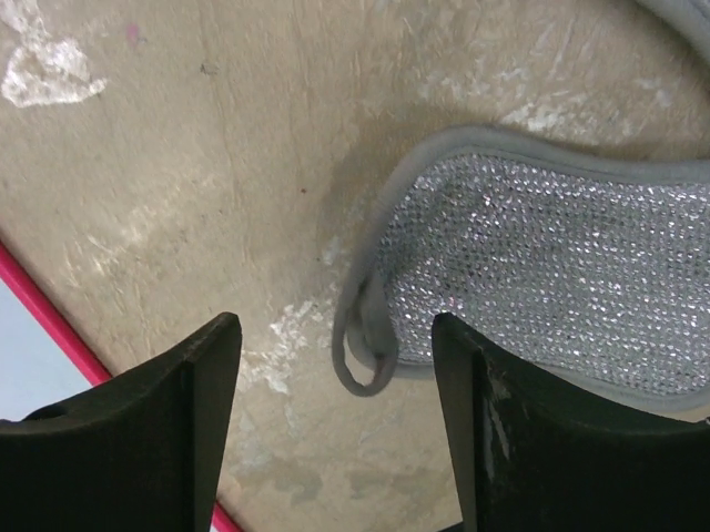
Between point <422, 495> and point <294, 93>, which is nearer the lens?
Point <294, 93> is closer to the camera.
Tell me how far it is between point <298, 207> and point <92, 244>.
Somewhere around 7.5 centimetres.
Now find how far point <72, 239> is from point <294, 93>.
It's about 9.4 centimetres.
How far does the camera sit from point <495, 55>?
Close to 14.4 centimetres.
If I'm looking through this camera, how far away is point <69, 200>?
Roughly 16.1 centimetres from the viewpoint.
